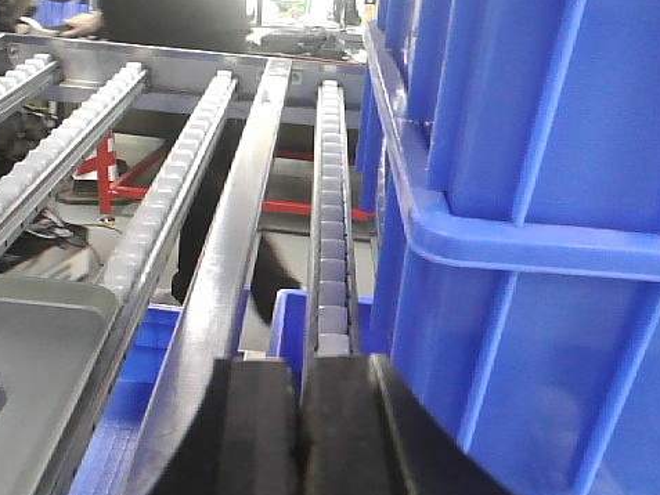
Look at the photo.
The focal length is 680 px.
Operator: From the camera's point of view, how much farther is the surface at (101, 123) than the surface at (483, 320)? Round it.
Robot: 55 centimeters
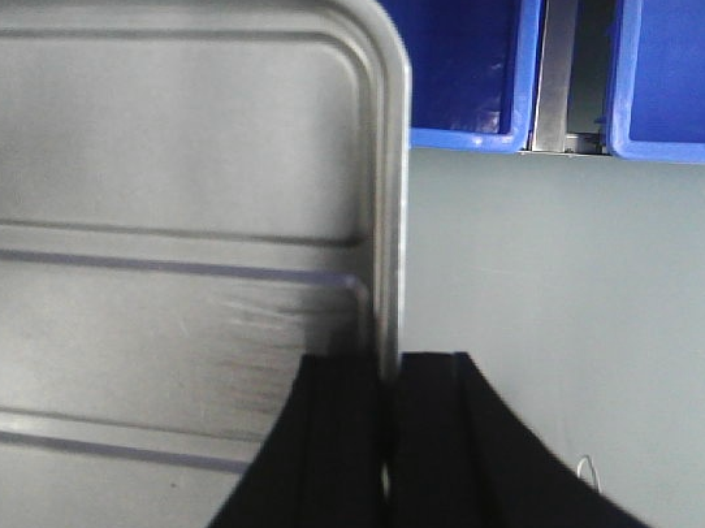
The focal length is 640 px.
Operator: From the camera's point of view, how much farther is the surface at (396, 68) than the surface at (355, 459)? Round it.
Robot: 3 centimeters
